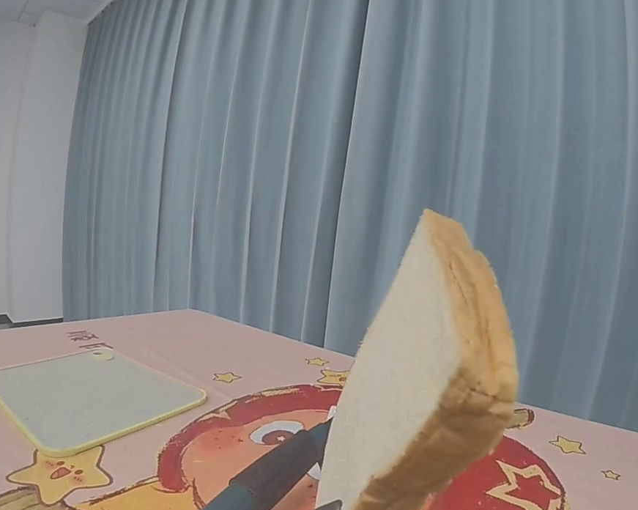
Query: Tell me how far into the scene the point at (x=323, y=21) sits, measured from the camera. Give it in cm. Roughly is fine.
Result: 132
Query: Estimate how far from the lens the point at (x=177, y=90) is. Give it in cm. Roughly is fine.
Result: 193
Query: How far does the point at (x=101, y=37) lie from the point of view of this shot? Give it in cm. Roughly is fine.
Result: 289
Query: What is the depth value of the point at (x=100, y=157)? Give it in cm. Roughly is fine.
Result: 264
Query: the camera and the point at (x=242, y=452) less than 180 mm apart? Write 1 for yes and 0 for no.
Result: 0
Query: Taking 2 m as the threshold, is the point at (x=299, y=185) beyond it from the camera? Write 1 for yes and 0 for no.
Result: 0
